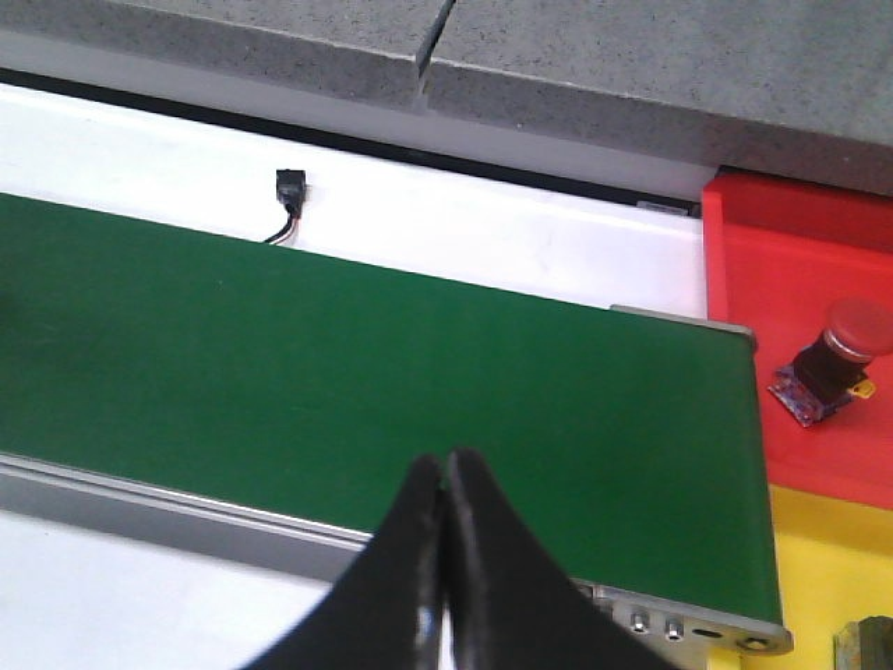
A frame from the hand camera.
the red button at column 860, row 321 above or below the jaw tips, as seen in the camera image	above
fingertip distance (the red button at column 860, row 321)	13.2 in
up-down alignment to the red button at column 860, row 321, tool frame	down: 2.4 in
